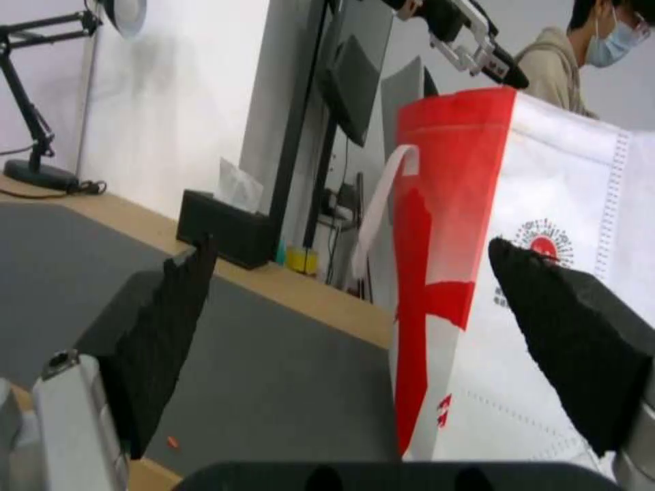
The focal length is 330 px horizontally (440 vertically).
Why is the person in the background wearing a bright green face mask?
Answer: The person's mask is actually light blue, not bright green, and the photo doesn't show why they're wearing it.
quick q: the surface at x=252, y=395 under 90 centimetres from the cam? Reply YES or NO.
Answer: YES.
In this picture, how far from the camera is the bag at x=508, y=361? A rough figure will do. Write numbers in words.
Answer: Twenty-five centimetres.
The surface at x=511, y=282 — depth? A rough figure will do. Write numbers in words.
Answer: Eleven centimetres.
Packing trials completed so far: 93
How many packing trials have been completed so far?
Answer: So far, 93 packing trials have been completed.
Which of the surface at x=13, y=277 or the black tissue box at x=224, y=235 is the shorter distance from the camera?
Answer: The surface at x=13, y=277.
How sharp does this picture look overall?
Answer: Slightly soft and low-resolution
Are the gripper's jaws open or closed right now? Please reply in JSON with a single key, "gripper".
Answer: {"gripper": "open"}
